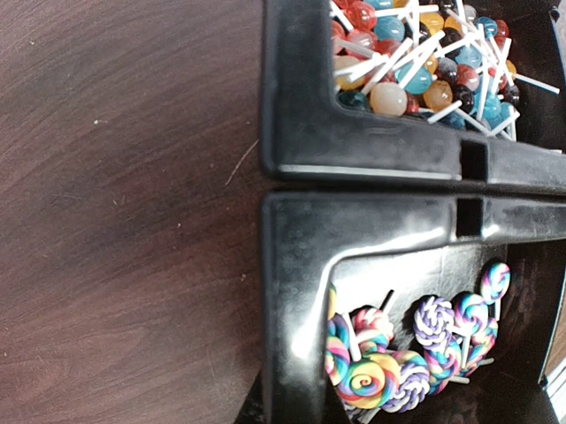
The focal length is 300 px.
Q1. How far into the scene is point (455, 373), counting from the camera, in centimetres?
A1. Roughly 13.1 cm from the viewpoint.

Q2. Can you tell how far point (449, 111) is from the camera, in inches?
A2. Maybe 4.6 in.

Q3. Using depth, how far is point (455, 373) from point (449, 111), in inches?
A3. Close to 5.3 in.

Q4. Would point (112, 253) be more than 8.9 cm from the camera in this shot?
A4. yes

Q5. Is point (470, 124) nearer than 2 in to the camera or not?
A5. no

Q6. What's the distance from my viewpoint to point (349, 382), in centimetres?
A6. Roughly 11.1 cm.

